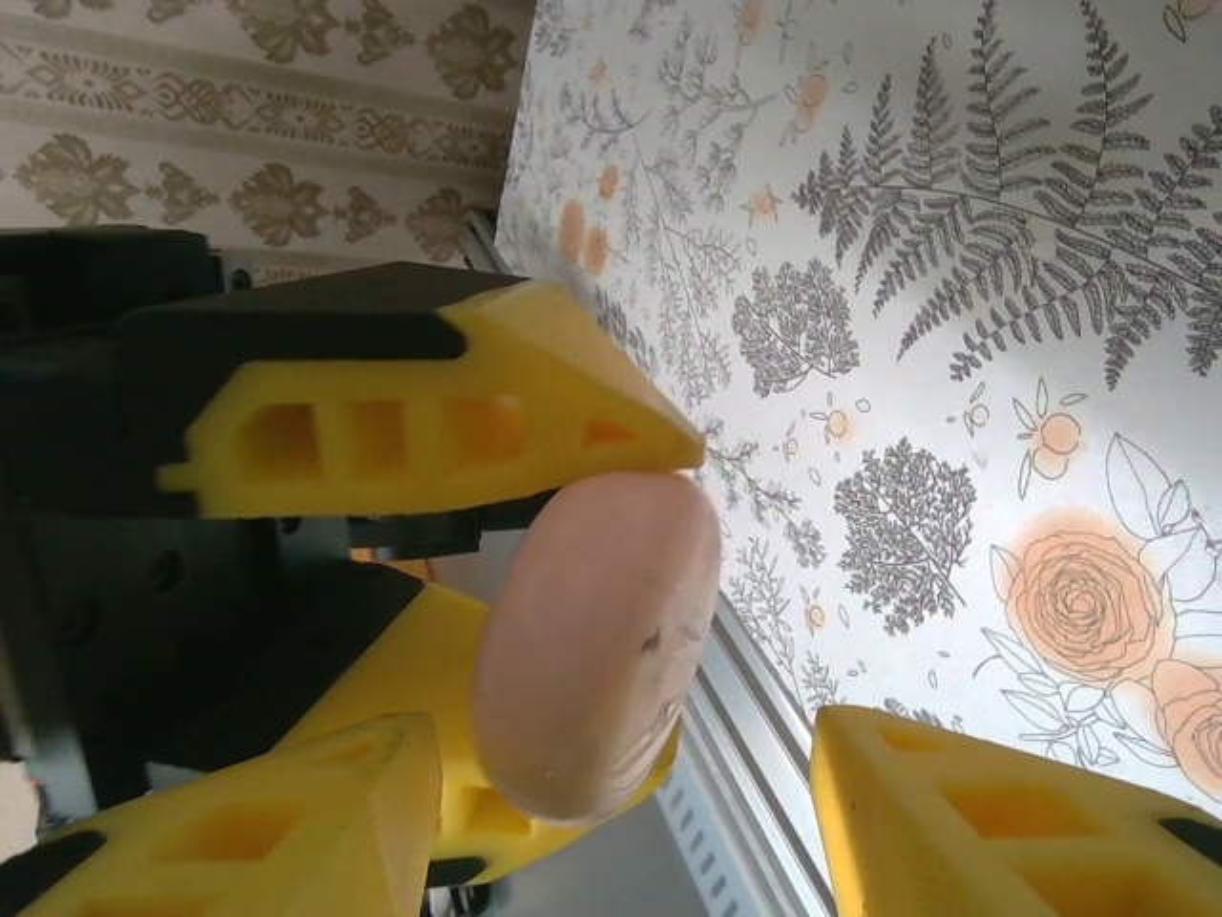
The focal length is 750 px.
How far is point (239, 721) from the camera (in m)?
0.12
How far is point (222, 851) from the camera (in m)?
0.07
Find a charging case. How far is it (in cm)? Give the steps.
Location: (592, 629)
Opposite edges: (532, 815), (650, 474)
Span in pixels = sqrt((650 - 532)**2 + (815 - 474)**2) = 361 px
True span ~ 4.3 cm
Depth = focal length * true span / span in pixels = 750 * 4.3 / 361 = 8.9 cm
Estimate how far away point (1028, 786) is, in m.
0.07
